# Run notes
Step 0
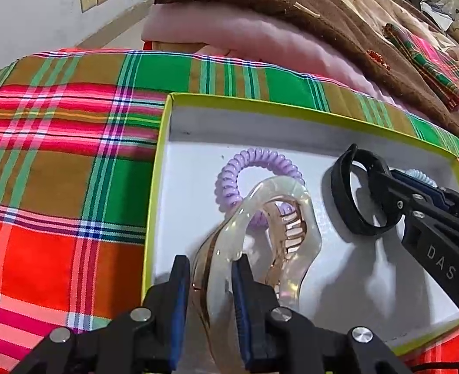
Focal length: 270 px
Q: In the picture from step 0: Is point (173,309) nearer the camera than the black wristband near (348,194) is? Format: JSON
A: {"estimate": true}
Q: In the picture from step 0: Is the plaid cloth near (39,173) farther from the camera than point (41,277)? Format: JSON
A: {"estimate": true}
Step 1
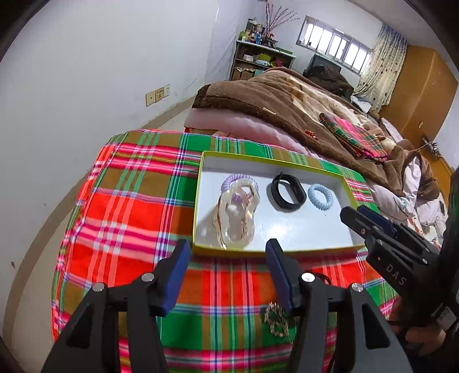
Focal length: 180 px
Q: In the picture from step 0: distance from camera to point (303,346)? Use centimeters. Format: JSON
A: {"estimate_cm": 6.2}
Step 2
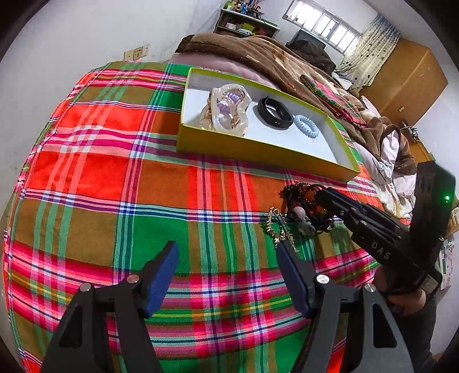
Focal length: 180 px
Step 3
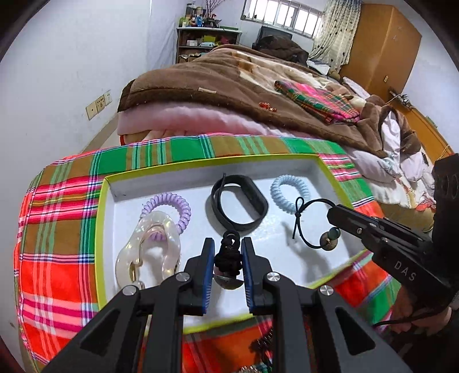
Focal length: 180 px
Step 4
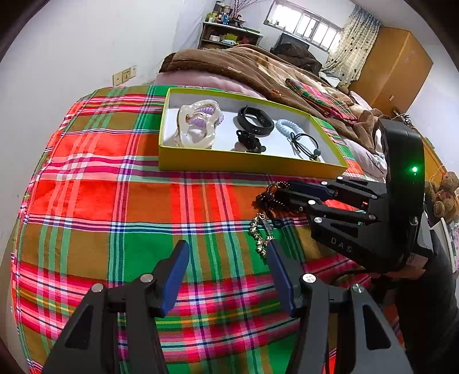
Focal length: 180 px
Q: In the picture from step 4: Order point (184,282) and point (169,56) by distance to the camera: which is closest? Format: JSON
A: {"estimate": "point (184,282)"}
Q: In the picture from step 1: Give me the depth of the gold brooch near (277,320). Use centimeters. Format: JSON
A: {"estimate_cm": 16.0}
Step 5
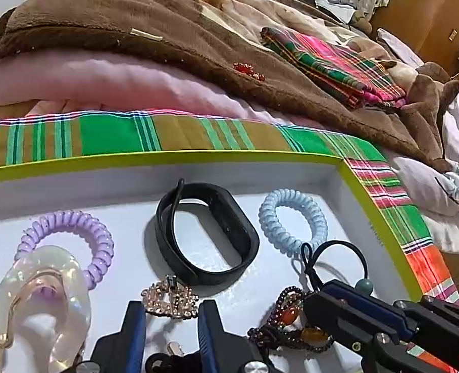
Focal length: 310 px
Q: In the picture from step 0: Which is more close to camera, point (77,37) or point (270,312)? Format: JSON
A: {"estimate": "point (270,312)"}
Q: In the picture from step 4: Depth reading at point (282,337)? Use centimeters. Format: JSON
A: {"estimate_cm": 11.1}
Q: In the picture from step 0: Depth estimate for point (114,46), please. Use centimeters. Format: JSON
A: {"estimate_cm": 98.8}
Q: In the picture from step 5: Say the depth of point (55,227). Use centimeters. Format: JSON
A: {"estimate_cm": 15.1}
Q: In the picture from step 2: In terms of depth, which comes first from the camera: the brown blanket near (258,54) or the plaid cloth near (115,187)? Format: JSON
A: {"estimate": "plaid cloth"}
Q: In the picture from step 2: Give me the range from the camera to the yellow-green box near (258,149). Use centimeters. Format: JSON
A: {"estimate_cm": 17.0}
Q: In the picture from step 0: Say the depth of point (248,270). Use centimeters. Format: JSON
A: {"estimate_cm": 10.4}
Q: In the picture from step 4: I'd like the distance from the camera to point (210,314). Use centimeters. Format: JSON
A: {"estimate_cm": 11.5}
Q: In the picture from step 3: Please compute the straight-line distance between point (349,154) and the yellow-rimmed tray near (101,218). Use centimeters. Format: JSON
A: {"estimate_cm": 58.8}
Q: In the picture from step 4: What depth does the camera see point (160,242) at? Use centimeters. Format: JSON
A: {"estimate_cm": 13.7}
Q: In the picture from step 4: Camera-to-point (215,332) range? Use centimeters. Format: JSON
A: {"estimate_cm": 10.6}
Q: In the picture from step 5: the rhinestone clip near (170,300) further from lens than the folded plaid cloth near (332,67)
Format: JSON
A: {"estimate": false}
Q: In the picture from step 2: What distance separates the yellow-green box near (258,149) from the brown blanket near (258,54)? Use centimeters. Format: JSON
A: {"estimate_cm": 49.6}
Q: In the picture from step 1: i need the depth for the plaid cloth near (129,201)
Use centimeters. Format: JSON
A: {"estimate_cm": 21.7}
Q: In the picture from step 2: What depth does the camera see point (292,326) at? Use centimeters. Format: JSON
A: {"estimate_cm": 11.6}
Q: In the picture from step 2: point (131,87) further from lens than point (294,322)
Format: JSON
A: {"estimate": true}
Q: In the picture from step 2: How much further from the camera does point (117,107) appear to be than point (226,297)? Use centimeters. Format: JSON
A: {"estimate_cm": 4.6}
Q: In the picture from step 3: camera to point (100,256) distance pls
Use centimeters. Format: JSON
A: {"estimate_cm": 11.4}
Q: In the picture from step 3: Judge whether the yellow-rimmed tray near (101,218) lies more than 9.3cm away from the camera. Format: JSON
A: {"estimate": true}
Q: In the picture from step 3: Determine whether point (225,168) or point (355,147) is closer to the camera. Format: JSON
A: {"estimate": "point (225,168)"}
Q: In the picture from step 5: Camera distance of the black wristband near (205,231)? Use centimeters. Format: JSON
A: {"estimate_cm": 19.0}
